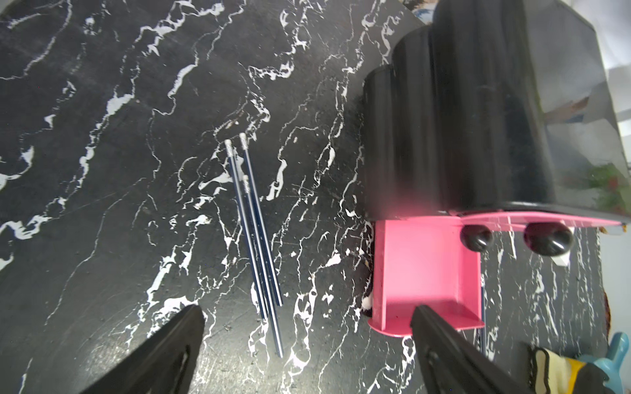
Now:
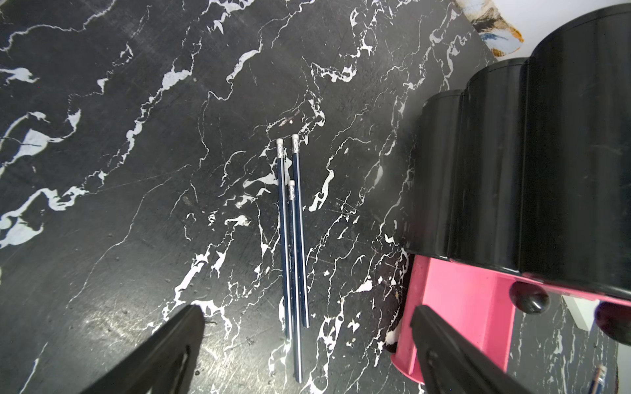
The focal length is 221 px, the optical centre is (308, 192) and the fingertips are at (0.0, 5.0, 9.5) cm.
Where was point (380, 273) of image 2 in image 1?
[346, 245]
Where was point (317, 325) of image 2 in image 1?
[291, 303]
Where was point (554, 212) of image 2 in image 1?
[461, 152]
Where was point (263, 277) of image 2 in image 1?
[232, 267]
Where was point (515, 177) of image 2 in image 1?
[435, 131]
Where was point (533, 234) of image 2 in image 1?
[451, 176]
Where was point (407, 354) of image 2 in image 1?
[379, 313]
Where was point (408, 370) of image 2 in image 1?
[381, 327]
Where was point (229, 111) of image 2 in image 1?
[175, 123]
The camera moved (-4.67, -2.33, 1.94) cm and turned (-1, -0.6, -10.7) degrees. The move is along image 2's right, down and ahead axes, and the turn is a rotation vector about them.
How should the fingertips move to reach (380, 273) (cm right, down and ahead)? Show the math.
Same point in image 1: (346, 245)
Lens distortion: small
Without the rotation = (346, 245) rotated by (1, 0.6, 10.7) degrees = (338, 247)
Shift in x = 338 - 380 = -42 px
Pixels from centre = 338 - 308 = 30 px
Depth = (focal length * move right - pixels from centre * move ahead) / shift = (221 * (-4.67) - 30 * 1.94) / (-42) = (-1032.07 - 58.2) / (-42) = -1090.27 / (-42) = 26.0 cm
Right of the camera ≈ 8.4 cm
Down from the camera ≈ 8.8 cm
Offset = (right, down, depth) - fingertips = (8.4, 8.8, 26.0) - (0.0, 5.0, 9.5) = (8.4, 3.8, 16.5) cm
If I closed now, would that point be between the fingertips? no
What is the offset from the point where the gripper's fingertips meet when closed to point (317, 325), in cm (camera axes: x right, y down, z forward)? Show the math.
Same point in image 1: (291, 303)
Lens distortion: small
Without the rotation = (291, 303) rotated by (1, 0.6, 10.7) degrees = (274, 293)
Shift in x = 274 - 317 = -43 px
Pixels from centre = 274 - 308 = -34 px
Depth = (focal length * move right - pixels from centre * move ahead) / shift = (221 * (-4.67) - (-34) * 1.94) / (-43) = (-1032.07 - (-65.96)) / (-43) = -966.11 / (-43) = 22.5 cm
Right of the camera ≈ 0.9 cm
Down from the camera ≈ 12.7 cm
Offset = (right, down, depth) - fingertips = (0.9, 12.7, 22.5) - (0.0, 5.0, 9.5) = (0.9, 7.7, 13.0) cm
If I closed now, would that point be between the fingertips? no
